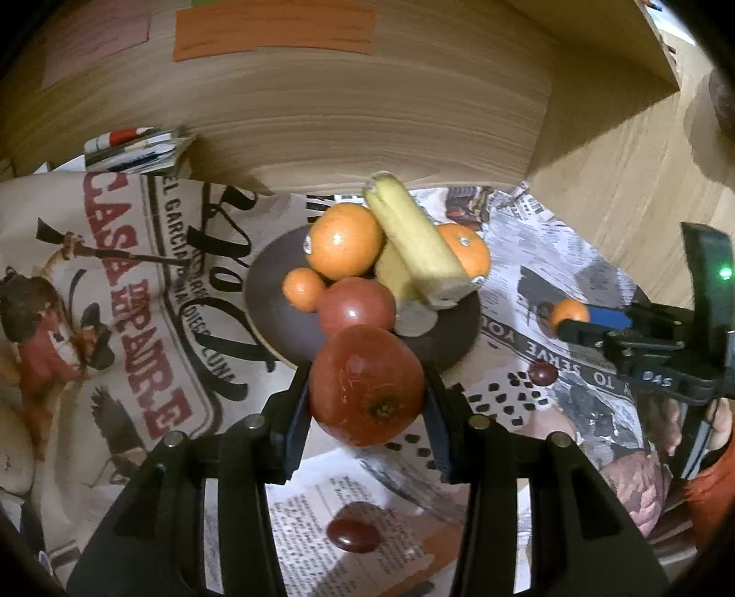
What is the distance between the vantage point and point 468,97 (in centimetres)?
28.9

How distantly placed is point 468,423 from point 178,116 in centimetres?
33.3

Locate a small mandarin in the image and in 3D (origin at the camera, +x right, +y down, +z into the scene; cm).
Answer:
(303, 288), at (-4.5, -0.6, 19.5)

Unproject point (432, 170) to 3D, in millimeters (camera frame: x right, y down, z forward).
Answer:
(91, -177, 361)

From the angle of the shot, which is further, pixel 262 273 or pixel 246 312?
pixel 262 273

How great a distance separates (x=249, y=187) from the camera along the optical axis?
0.29m

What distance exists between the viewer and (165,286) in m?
0.19

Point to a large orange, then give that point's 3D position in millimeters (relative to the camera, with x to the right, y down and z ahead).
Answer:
[343,241], at (-18, -41, 207)

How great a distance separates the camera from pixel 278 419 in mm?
78

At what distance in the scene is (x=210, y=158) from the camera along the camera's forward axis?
0.24 metres

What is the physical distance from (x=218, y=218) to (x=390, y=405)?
0.21 meters

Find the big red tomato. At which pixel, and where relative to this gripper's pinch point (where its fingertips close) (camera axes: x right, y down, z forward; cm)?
[368, 385], offset (0.0, -0.6, -4.1)

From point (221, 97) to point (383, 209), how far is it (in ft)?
0.68

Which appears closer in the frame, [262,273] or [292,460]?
[292,460]

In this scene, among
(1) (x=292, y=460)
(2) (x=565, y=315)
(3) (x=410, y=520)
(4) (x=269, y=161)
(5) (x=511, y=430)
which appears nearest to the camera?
(1) (x=292, y=460)

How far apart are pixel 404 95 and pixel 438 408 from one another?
33.0 cm

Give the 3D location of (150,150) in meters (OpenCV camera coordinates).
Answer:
(-0.161, -0.108, 0.142)

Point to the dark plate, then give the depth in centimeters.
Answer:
(262, 294), 21.0 centimeters

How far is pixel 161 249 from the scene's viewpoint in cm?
17.4

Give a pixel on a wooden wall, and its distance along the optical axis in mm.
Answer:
(368, 115), 277 mm

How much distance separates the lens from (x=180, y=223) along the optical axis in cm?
17.8

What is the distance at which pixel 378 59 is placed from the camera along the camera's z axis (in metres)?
0.23
